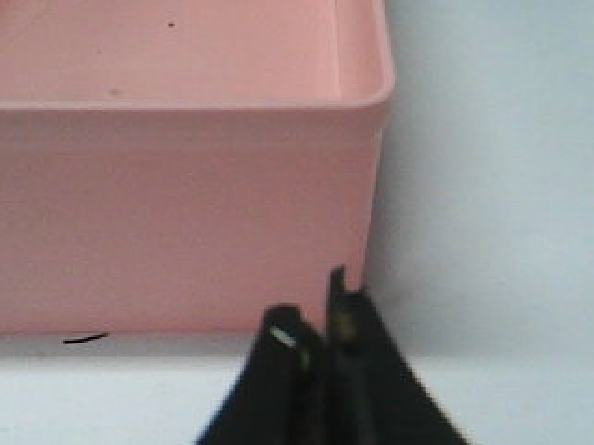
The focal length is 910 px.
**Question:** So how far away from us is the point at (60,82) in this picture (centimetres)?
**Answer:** 45 centimeters

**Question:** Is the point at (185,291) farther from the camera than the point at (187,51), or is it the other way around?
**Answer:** the point at (187,51)

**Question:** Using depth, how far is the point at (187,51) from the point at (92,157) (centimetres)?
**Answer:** 22 centimeters

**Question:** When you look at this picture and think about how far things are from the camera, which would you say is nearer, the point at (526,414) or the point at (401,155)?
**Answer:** the point at (526,414)

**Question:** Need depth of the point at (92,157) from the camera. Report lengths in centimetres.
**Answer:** 27 centimeters

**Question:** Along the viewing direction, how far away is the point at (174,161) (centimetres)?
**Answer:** 27 centimeters

